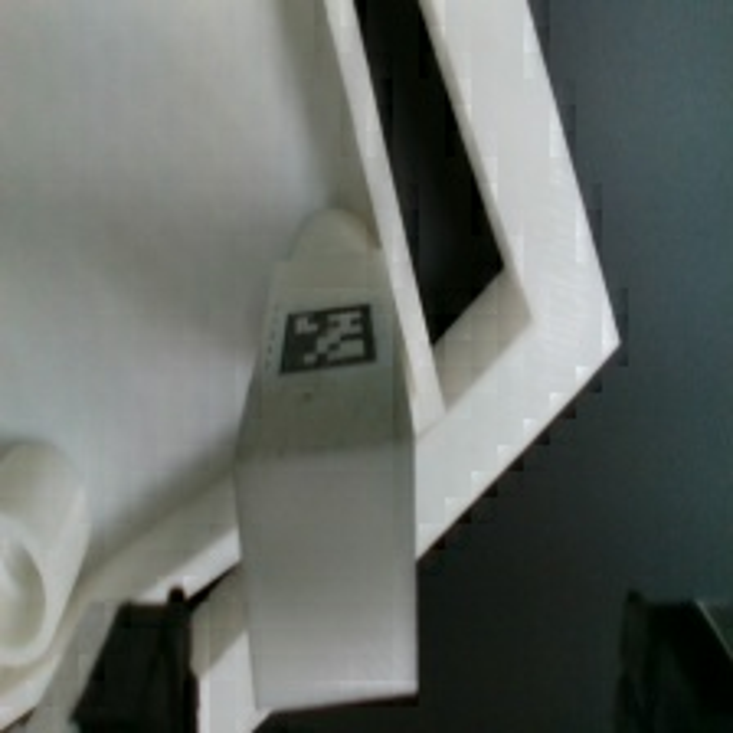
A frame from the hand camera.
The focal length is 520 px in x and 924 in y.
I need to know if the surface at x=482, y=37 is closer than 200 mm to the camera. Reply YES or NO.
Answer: YES
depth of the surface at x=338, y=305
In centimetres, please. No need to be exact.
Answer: ~12 cm
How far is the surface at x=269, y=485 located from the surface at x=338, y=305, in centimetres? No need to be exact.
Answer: ~4 cm
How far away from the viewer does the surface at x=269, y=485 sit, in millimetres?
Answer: ~84 mm
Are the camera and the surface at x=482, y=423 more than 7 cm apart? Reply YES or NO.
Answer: YES
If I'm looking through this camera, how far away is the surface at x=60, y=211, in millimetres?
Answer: ~159 mm
